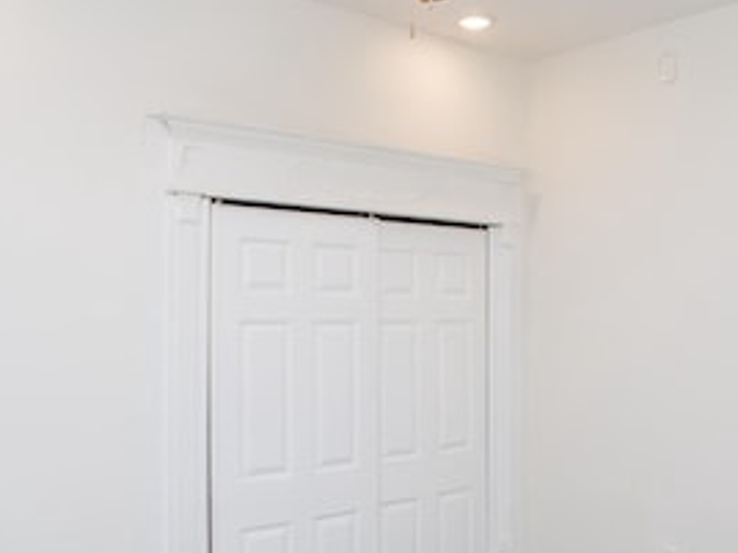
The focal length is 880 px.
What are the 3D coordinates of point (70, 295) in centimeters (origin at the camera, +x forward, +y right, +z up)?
(307, -99, -7)

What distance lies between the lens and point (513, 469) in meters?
4.30

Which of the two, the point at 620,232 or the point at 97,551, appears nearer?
the point at 97,551

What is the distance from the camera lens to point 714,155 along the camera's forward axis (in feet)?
11.9

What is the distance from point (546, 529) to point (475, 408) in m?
0.73

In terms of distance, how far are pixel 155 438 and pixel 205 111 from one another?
1.22 metres

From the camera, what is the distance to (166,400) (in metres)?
3.23

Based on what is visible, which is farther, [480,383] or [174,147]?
[480,383]

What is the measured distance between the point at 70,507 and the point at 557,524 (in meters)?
2.30

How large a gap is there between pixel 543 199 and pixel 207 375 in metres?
1.95

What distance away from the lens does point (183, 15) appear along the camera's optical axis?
3.36 meters

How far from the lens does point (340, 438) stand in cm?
369

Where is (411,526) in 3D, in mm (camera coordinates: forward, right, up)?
(3906, 199, -1126)

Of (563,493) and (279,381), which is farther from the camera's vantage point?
(563,493)

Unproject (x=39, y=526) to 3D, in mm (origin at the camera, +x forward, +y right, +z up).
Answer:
(2975, -1067, -826)

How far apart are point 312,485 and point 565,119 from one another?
2.13 m

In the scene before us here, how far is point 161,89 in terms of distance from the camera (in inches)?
130

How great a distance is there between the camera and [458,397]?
412cm

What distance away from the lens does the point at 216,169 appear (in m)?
3.33

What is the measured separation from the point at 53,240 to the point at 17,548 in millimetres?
1009

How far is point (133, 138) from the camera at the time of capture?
3223mm
